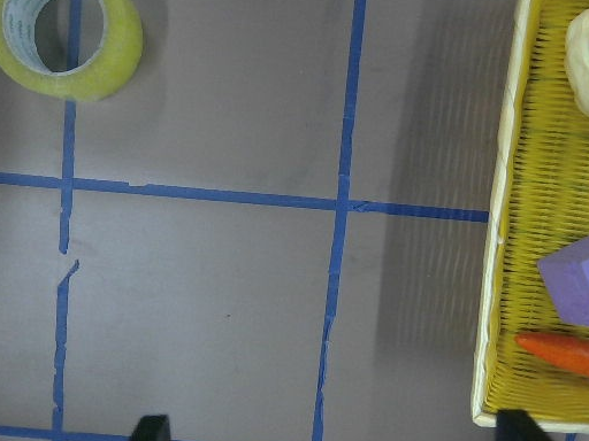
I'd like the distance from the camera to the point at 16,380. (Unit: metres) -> 0.483 metres.
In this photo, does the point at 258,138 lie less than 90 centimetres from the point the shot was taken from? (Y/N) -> Y
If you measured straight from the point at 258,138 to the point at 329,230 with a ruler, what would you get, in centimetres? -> roughly 10.1 centimetres
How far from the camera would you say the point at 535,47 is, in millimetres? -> It's about 452 millimetres away.
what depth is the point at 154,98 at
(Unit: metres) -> That's 0.461 metres.
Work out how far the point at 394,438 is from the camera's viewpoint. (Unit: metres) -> Approximately 0.489 metres.
